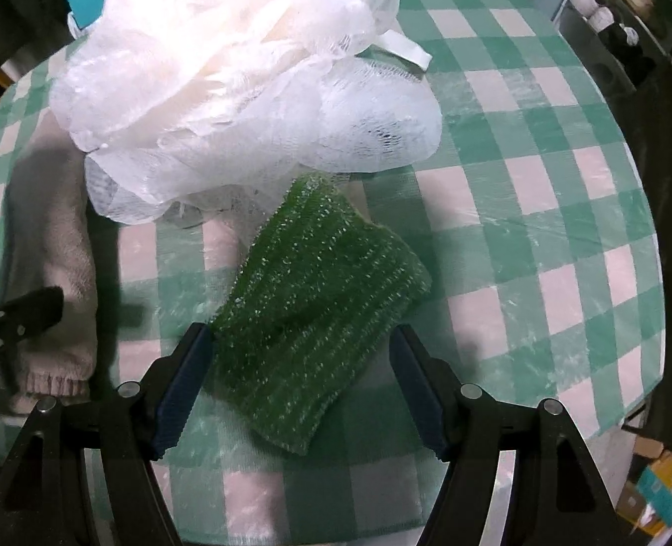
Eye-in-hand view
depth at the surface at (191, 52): 0.06 metres.
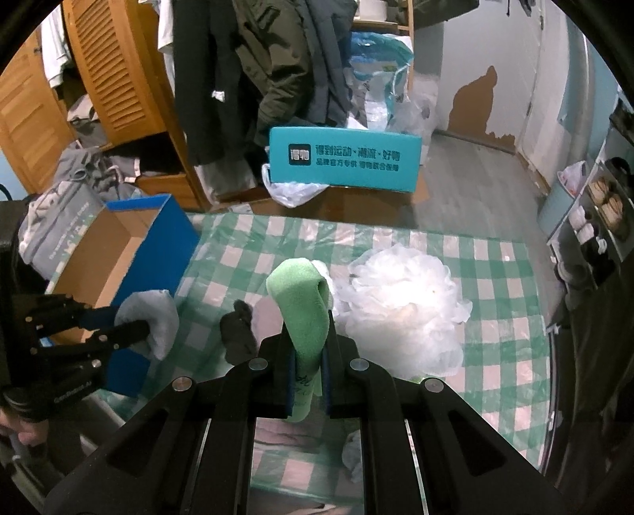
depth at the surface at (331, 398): 0.07 metres.
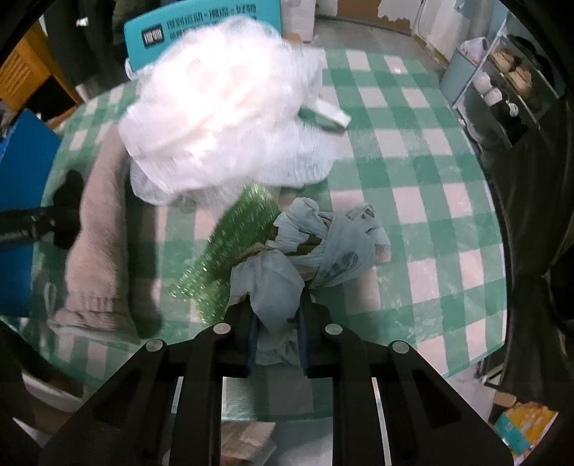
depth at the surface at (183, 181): 0.12 metres.
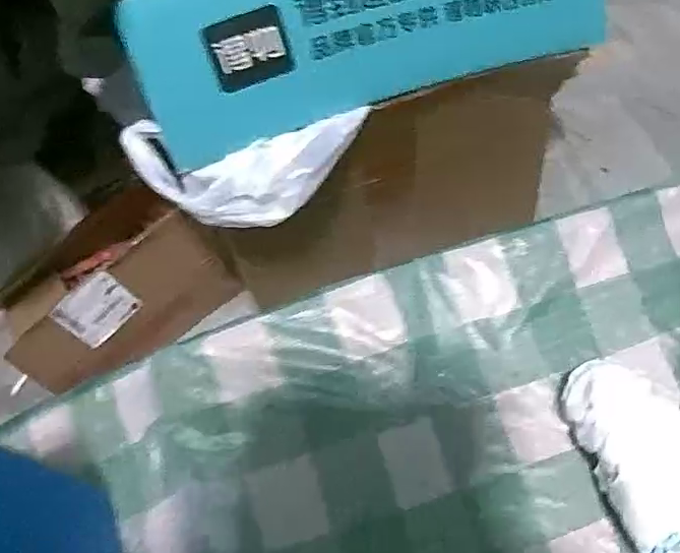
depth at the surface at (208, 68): 0.39 metres.
